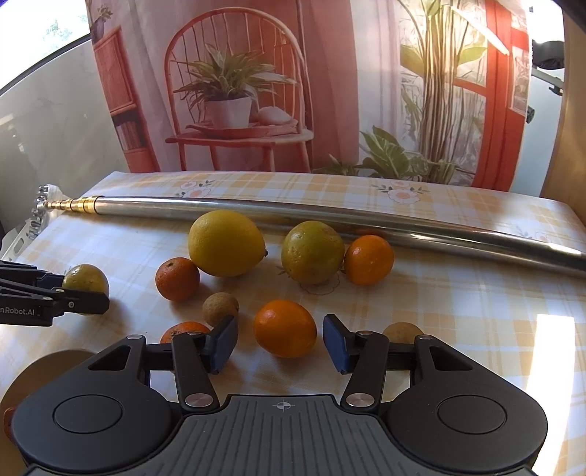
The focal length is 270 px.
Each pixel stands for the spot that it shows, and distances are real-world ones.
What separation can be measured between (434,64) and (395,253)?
0.46 m

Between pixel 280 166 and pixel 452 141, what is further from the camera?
pixel 280 166

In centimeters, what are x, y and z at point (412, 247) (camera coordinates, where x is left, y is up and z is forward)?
(-11.6, 0.8, 22.3)

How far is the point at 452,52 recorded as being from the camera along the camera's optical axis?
0.35 m

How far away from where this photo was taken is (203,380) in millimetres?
66

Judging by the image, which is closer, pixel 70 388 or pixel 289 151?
pixel 70 388

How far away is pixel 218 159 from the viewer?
2.521ft

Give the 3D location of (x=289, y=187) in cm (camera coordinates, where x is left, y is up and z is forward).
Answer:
(-1.1, 8.9, 34.5)

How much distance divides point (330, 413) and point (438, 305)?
0.553ft

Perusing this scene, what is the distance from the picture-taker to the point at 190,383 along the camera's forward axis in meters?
0.06

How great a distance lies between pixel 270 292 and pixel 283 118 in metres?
0.54

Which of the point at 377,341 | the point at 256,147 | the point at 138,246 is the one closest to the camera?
the point at 377,341

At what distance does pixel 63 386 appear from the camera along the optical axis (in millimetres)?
49

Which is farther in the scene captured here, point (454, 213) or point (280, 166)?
point (280, 166)

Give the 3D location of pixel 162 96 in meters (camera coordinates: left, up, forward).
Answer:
(0.357, 0.483, 0.670)

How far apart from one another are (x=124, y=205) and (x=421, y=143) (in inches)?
23.13

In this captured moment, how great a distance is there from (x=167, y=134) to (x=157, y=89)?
159 mm

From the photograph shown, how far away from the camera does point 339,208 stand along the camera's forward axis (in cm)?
24.0

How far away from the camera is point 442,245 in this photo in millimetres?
208

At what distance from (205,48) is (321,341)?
71.6cm

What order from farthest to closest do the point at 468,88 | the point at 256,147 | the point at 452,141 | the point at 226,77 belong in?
the point at 256,147
the point at 226,77
the point at 452,141
the point at 468,88

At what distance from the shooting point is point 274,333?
155 mm

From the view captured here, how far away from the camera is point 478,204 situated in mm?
276
